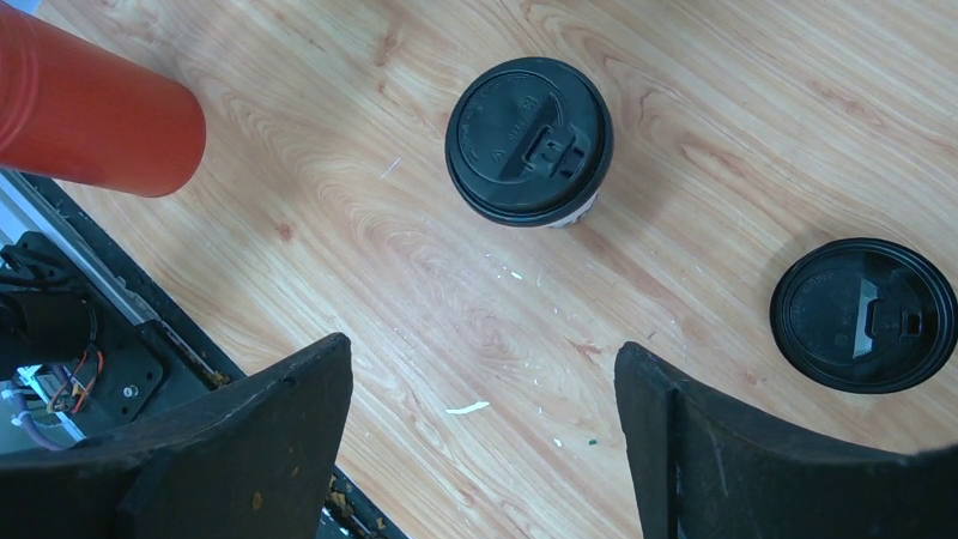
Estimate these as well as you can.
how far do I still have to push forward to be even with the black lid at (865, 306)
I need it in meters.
0.105
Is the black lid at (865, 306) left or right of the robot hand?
right
